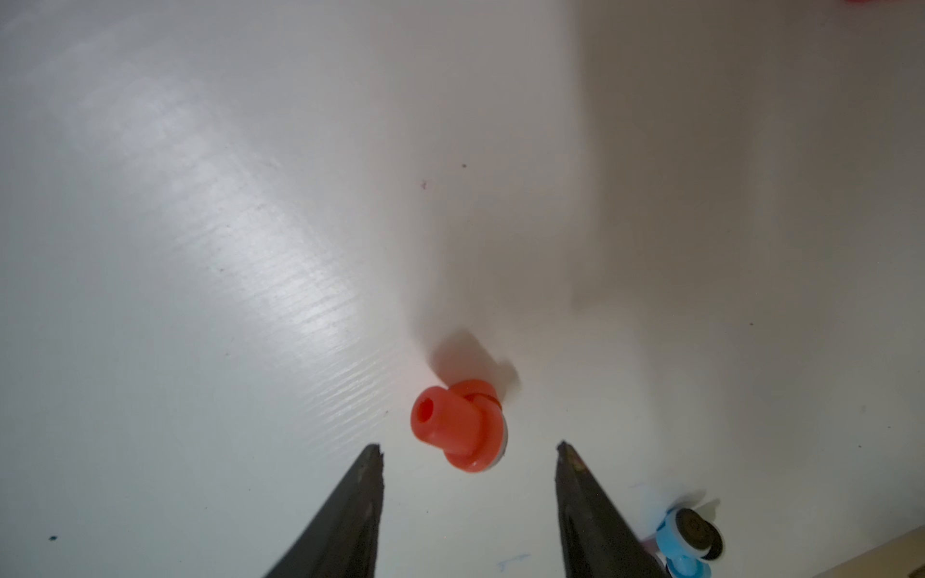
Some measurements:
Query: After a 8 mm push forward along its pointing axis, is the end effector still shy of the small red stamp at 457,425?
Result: yes
